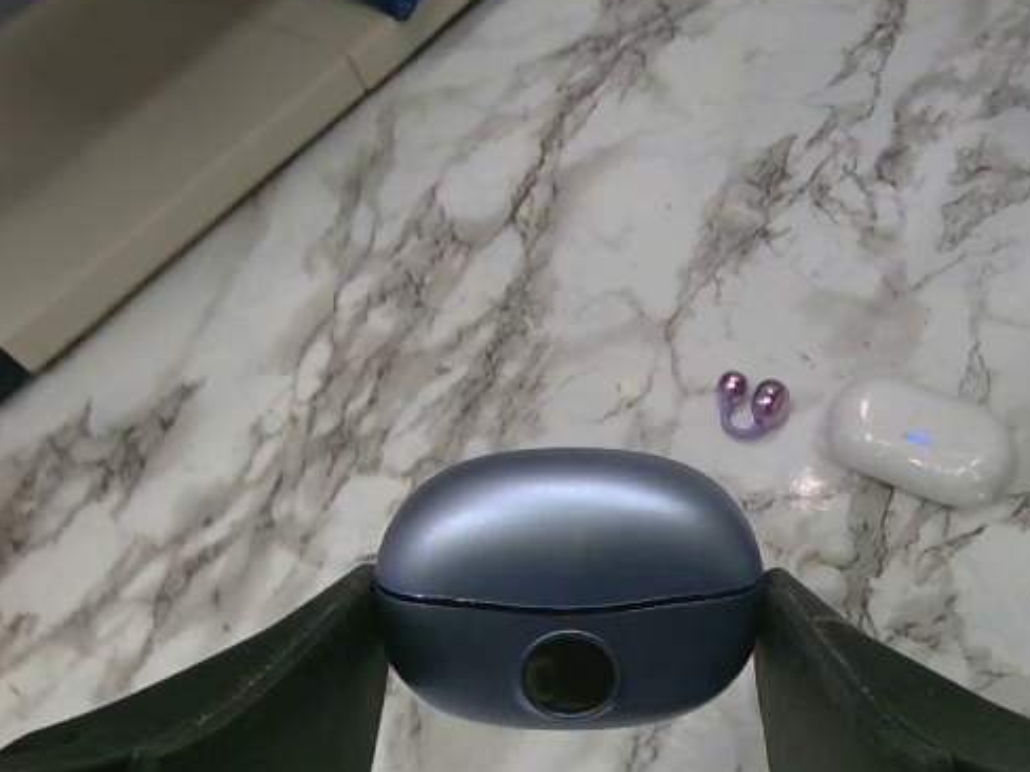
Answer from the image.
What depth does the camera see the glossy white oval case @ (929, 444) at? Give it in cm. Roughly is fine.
29 centimeters
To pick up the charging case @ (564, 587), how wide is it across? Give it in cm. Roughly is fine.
6 centimeters
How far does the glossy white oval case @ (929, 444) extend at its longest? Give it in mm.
66 millimeters
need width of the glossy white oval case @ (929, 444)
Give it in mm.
37 millimeters
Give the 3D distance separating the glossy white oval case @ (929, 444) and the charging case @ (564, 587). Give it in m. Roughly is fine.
0.21 meters
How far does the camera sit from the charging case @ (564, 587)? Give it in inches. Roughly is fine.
5 inches
